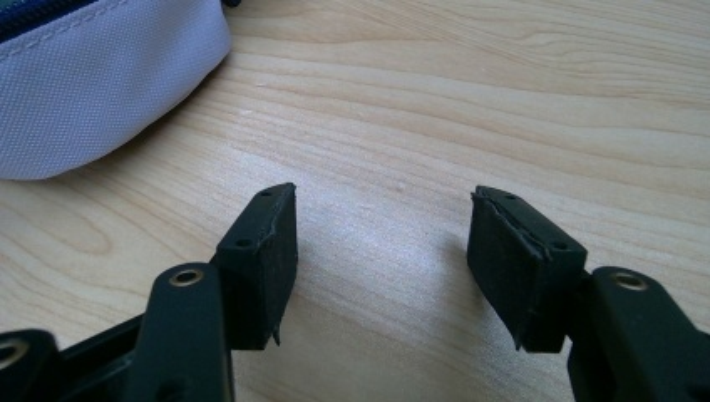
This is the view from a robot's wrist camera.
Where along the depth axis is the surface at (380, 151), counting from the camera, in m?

0.126

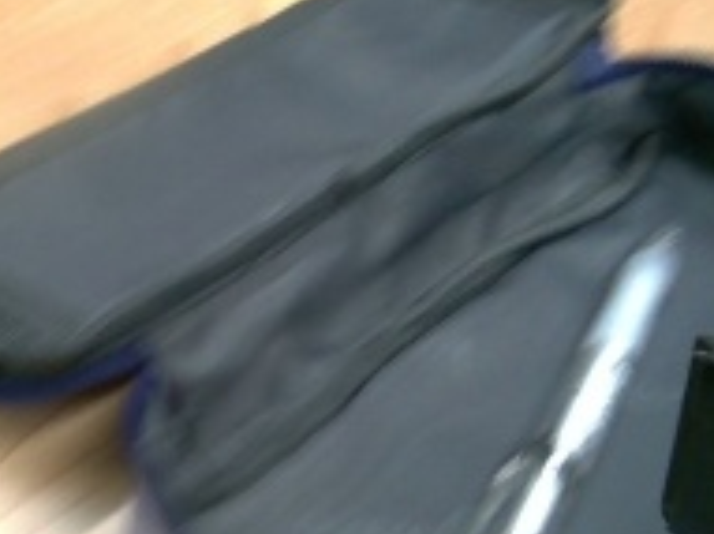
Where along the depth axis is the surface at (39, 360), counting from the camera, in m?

0.166

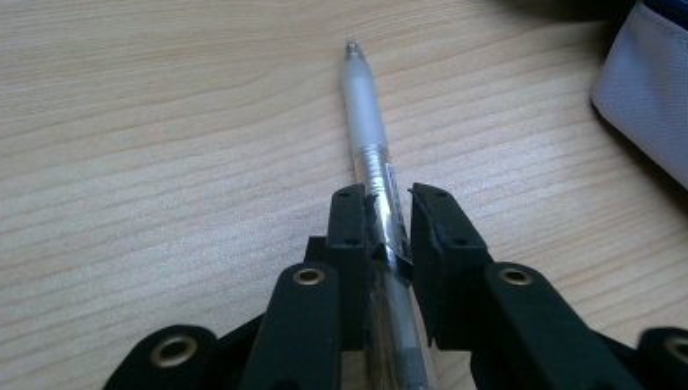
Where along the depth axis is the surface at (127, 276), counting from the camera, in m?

0.106

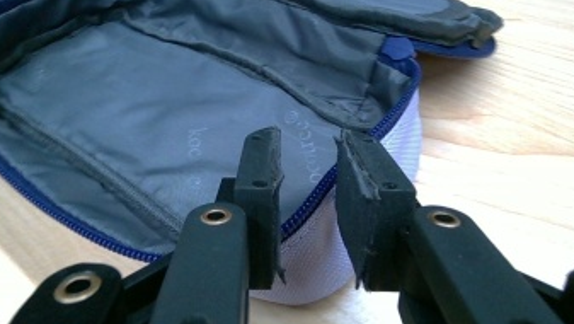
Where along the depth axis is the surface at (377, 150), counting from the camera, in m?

0.089

